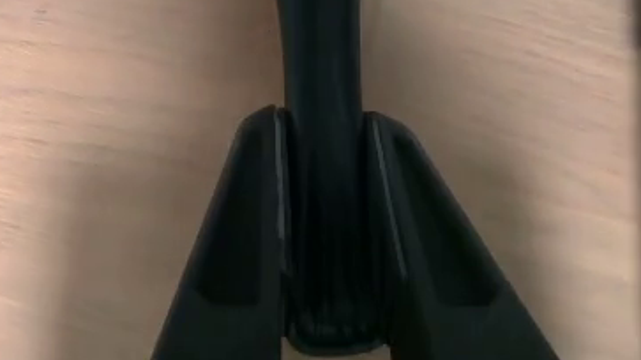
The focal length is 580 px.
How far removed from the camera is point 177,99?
0.476ft

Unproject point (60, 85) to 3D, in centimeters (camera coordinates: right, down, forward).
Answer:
(-6.6, -2.4, 14.2)

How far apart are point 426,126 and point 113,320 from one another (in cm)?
8.9

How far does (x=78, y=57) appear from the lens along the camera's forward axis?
145 millimetres

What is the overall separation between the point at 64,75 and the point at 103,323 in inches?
2.50

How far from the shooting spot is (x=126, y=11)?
15.0cm

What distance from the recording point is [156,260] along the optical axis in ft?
0.43

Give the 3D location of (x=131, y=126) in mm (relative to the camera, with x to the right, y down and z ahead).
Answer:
(-47, -13, 141)

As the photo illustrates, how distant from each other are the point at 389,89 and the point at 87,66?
0.08 meters

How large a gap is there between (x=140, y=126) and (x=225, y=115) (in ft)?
0.07

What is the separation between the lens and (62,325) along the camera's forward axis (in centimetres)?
12.5

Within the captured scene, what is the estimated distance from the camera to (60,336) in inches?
4.91

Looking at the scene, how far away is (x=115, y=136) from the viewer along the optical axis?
0.14 m

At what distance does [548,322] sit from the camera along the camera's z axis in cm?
14.0

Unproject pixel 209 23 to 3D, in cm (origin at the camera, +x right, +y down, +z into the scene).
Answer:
(-3.0, -4.2, 15.2)

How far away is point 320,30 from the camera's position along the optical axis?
0.404ft

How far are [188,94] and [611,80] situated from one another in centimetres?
11.5

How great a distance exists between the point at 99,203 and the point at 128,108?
0.03 m
